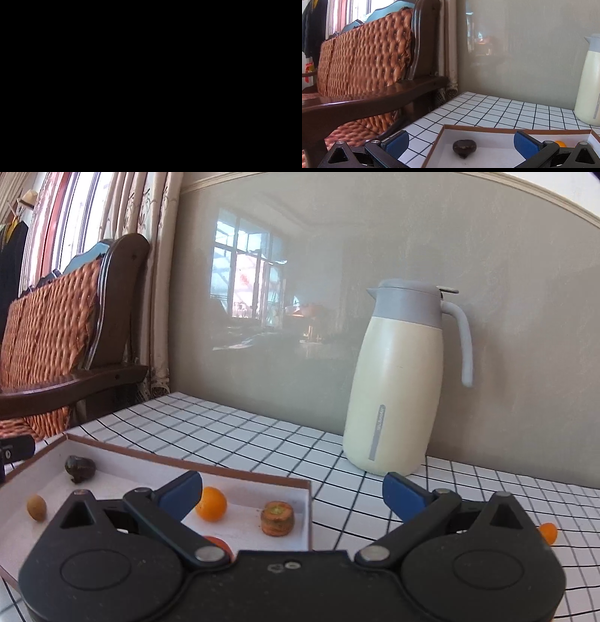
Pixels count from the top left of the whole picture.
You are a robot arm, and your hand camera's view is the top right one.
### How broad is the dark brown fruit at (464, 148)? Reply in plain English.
A gripper closing on the dark brown fruit at (464, 148) needs an opening of about 3.9 cm.

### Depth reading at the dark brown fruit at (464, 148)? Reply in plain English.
Looking through the camera, the dark brown fruit at (464, 148) is about 26.4 cm away.

